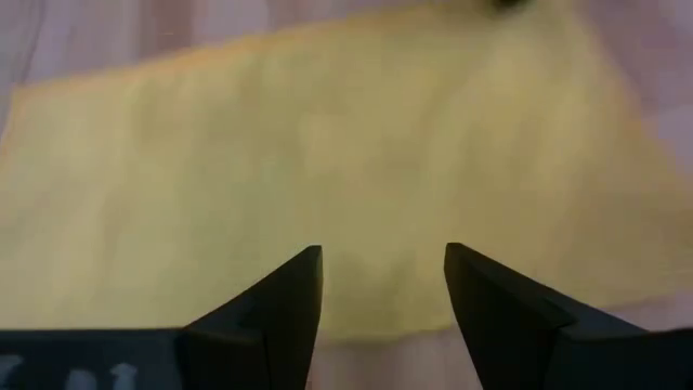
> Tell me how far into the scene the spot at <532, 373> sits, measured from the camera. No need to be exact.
The spot at <532, 373> sits about 6 cm away.
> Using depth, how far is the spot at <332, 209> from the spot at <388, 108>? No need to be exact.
Looks like 5 cm.
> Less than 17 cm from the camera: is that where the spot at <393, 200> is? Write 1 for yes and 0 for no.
1
